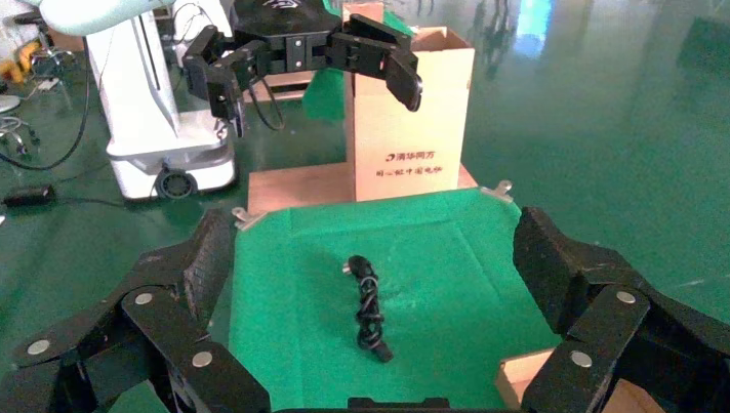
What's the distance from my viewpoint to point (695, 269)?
approx. 1.59 m

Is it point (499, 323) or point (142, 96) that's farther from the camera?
point (142, 96)

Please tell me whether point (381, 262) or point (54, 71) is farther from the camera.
point (54, 71)

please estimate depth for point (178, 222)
approx. 1.99 m

